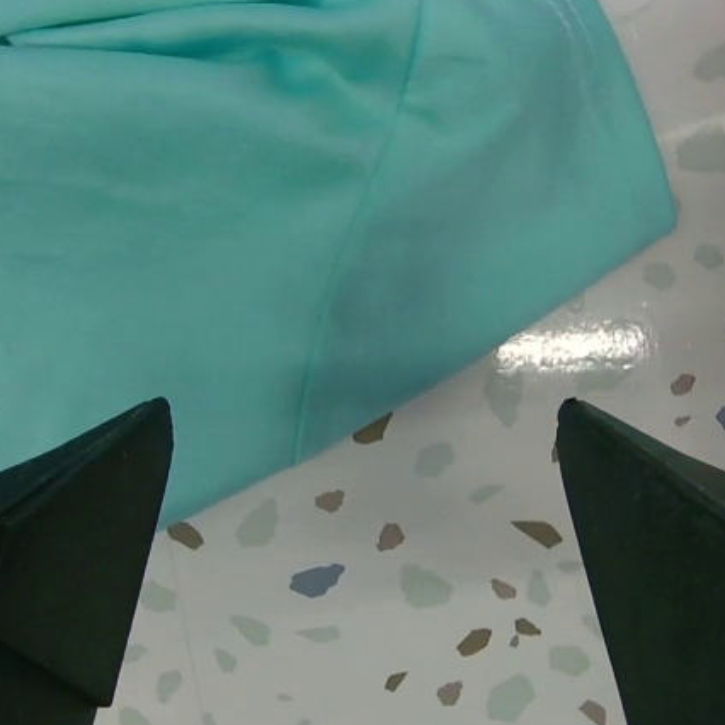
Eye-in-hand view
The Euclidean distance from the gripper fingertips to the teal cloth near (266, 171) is 9.1 cm.
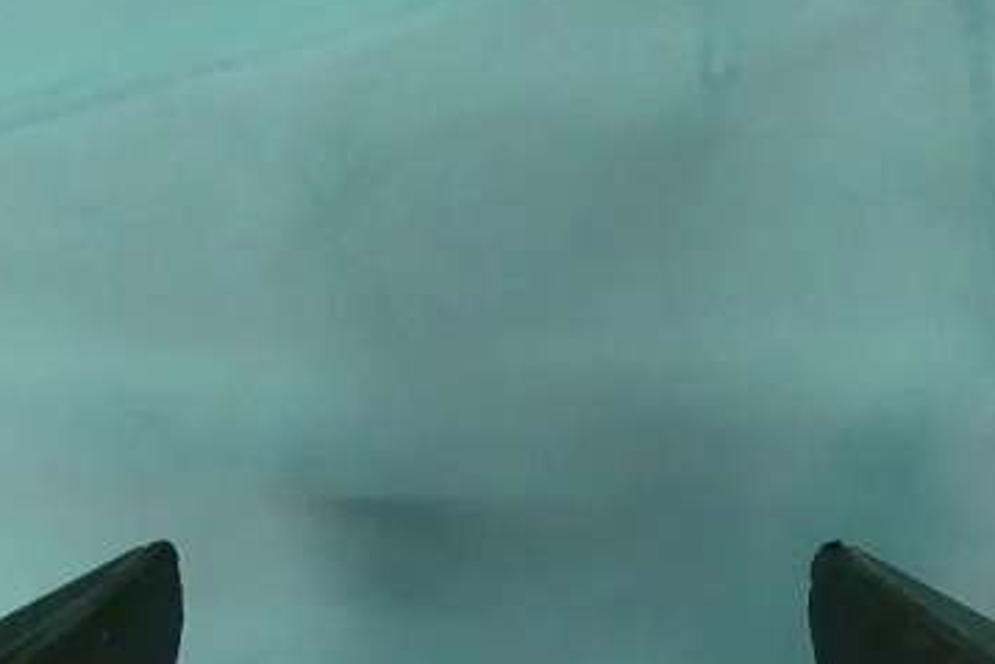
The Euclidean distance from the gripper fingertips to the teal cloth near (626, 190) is 6.1 cm.
